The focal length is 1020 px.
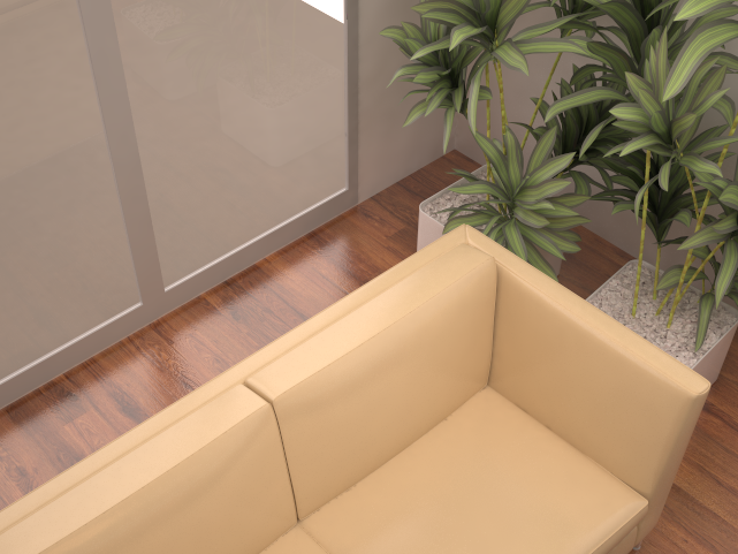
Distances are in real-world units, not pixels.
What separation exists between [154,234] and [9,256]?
0.56 meters

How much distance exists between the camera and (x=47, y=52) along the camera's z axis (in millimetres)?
2931

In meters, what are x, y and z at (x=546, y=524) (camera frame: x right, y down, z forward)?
(0.47, 0.66, 2.69)

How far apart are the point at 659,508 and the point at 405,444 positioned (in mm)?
743

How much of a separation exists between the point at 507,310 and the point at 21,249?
154 centimetres

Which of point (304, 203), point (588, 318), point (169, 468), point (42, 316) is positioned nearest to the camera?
point (169, 468)

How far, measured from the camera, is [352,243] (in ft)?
13.7

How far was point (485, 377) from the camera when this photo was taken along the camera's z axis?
3.06 metres

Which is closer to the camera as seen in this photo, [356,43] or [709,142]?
[709,142]

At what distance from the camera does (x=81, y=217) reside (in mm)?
3323

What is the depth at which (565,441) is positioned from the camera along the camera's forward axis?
2.94 meters

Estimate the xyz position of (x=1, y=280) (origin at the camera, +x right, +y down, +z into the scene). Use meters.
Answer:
(-1.18, 0.01, 3.22)

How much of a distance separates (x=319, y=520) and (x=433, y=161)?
223 cm

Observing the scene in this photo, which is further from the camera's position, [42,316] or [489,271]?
[42,316]

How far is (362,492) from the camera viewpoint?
279 cm

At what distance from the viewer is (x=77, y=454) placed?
3.37m

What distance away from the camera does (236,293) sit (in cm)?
396

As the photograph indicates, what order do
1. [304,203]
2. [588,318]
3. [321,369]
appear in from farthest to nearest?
[304,203] > [588,318] > [321,369]

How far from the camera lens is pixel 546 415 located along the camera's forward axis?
2966mm

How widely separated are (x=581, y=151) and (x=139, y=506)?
161 cm

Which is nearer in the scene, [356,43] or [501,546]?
[501,546]

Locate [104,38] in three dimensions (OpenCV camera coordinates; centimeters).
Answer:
(-79, -71, 303)

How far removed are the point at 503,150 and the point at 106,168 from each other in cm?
134
